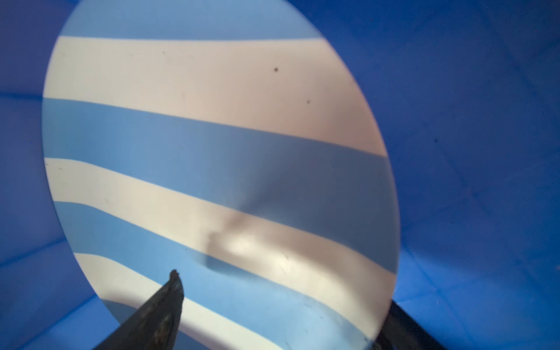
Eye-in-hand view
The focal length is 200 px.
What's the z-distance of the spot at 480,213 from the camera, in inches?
3.5 inches
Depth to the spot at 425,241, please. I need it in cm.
9.9 centimeters
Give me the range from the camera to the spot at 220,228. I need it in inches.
3.6 inches
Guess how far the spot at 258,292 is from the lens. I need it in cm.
9.3 centimeters
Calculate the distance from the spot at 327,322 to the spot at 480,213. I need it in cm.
8.3 centimeters
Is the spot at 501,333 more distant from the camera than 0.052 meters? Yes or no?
Yes
